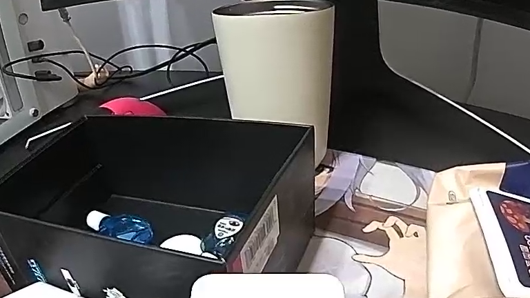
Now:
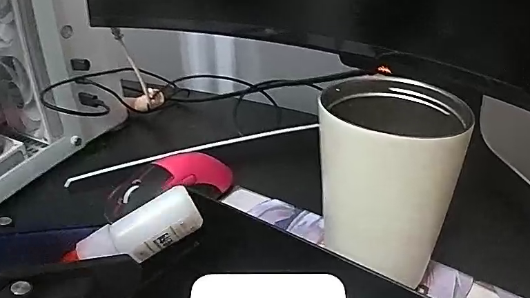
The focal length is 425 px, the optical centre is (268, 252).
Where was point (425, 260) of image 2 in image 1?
[320, 132]
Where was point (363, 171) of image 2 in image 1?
[246, 51]
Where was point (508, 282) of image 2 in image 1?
[411, 160]
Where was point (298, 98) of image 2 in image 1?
hidden
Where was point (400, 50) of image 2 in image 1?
out of view
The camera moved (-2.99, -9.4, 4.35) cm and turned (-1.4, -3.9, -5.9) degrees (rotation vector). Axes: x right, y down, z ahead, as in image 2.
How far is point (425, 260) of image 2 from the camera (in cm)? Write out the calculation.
Match in image 1: (320, 132)
Lens distortion: too large to triangulate
Depth ~ 25.1 cm
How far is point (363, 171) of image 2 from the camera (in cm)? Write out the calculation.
Match in image 1: (246, 51)
Lens distortion: too large to triangulate
Depth ~ 20.0 cm
